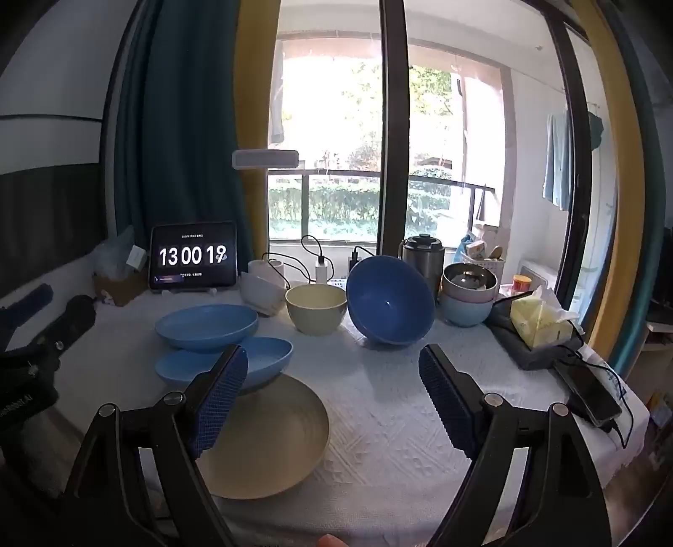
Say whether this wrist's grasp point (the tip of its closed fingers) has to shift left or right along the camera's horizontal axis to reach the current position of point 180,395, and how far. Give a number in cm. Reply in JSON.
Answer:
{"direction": "left", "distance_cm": 5.4}

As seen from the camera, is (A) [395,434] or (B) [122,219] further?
(B) [122,219]

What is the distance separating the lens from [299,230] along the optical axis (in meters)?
2.233

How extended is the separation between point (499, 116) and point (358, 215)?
5.526 feet

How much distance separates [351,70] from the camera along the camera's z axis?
148.6cm

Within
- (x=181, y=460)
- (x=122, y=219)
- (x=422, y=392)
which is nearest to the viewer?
(x=181, y=460)

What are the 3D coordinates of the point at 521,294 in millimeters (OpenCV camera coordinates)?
(434, 46, 479)

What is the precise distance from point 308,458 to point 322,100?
2.011m

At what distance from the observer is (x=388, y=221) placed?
29.35 inches

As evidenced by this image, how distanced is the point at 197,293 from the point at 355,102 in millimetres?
1698

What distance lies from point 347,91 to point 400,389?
194.8 cm

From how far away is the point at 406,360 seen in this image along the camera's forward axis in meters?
0.392

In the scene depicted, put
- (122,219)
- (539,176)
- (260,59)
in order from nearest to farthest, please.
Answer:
(260,59), (122,219), (539,176)

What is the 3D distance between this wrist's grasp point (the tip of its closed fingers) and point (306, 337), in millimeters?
340

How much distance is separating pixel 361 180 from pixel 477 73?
1.614m

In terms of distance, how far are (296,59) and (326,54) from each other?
241 millimetres

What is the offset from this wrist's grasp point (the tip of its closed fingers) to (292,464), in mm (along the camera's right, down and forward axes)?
(-43, 158, 82)

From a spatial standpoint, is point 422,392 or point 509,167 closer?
point 422,392

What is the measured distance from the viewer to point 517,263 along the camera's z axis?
2.082 metres

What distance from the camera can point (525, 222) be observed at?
1.940m

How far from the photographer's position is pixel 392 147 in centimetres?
65.9

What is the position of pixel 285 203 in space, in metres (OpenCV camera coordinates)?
(-0.413, -0.615, 2.156)

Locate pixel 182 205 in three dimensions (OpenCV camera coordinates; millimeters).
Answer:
(-418, -191, 612)

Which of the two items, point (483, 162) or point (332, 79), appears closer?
point (332, 79)

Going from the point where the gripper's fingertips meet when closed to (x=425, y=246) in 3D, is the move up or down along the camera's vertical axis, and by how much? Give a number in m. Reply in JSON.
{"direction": "up", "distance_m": 0.092}

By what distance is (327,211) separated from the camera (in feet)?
7.150

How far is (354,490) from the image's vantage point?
18.6cm
